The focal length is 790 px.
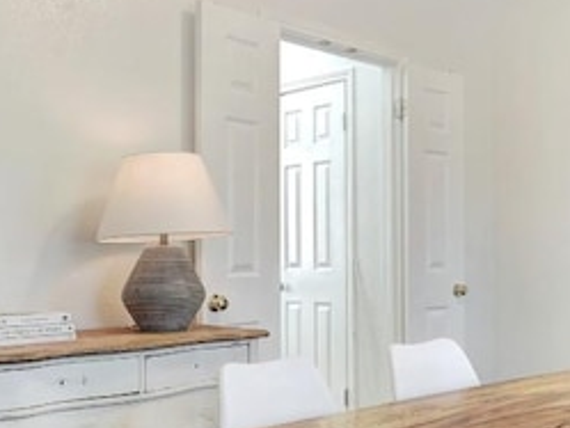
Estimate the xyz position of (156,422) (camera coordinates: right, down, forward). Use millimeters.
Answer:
(-368, 615, 2384)

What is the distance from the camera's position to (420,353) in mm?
2183

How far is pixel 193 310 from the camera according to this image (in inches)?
102

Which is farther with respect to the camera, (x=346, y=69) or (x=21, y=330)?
(x=346, y=69)

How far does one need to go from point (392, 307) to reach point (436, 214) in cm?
53

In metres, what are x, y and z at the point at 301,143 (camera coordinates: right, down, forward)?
(0.11, -0.39, 4.55)

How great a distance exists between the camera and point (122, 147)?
113 inches

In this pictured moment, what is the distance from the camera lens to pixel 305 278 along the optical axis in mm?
4439

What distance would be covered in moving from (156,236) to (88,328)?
430 millimetres

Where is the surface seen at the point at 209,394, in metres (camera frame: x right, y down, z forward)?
(-0.23, 0.57, 2.51)

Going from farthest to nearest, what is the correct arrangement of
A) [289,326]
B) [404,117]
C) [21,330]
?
1. [289,326]
2. [404,117]
3. [21,330]

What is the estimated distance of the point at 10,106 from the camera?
264cm

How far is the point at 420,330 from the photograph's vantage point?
12.5 feet

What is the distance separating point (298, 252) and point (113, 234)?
2052mm

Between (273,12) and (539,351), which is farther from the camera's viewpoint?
(539,351)

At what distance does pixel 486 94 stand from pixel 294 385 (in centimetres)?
287

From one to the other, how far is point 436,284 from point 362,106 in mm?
989

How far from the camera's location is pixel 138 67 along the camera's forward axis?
9.62 ft

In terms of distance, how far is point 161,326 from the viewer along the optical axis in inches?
100.0

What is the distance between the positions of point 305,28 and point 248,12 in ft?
0.98

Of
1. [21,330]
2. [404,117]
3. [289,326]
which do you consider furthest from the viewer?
[289,326]

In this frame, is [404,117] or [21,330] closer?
[21,330]

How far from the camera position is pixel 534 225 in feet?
13.4
